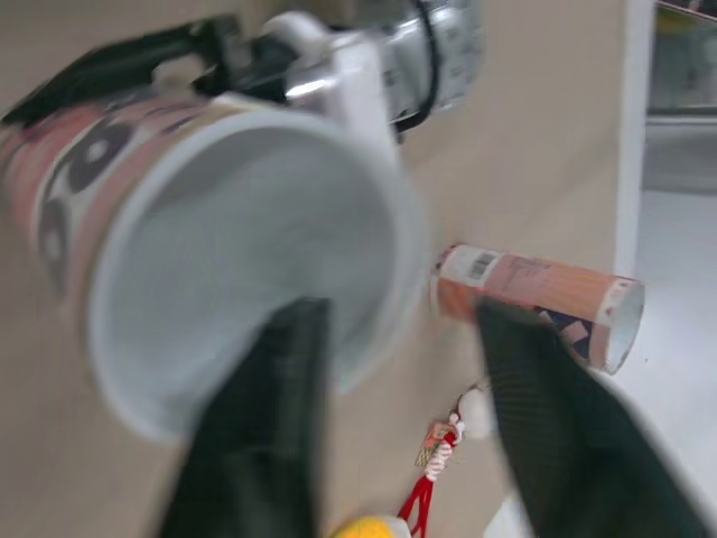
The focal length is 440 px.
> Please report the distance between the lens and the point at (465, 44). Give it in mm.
The point at (465, 44) sits about 205 mm away.
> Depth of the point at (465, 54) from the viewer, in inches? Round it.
Roughly 8 in.
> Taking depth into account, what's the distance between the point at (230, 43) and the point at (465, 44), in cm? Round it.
Roughly 11 cm in a straight line.
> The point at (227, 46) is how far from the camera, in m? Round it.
Maybe 0.15 m.
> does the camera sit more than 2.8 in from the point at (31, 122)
yes
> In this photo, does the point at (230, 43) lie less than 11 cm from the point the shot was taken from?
no
